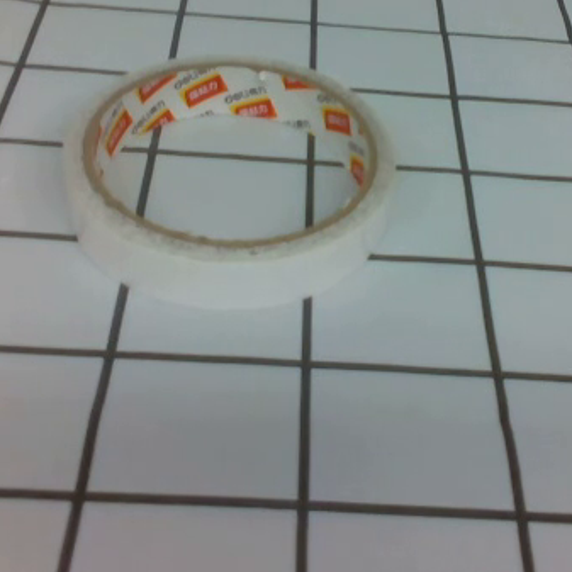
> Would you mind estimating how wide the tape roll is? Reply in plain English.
roughly 92 millimetres
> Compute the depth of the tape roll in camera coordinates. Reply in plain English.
It's 267 millimetres away.
